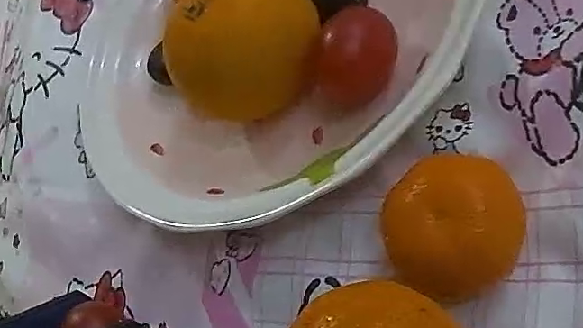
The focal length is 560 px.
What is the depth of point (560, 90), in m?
0.164
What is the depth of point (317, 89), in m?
0.215
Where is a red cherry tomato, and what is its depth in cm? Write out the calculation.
Pixel: (359, 38)
Opposite edges: (318, 50), (394, 66)
Apparent size = √((394 − 318)² + (66 − 50)²) = 78 px
Physical size ≈ 2.7 cm
Depth = focal length × physical size ÷ apparent size = 560 × 2.7 ÷ 78 = 19.4 cm
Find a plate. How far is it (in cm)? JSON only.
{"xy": [178, 168], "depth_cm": 22.4}
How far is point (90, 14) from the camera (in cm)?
27.4
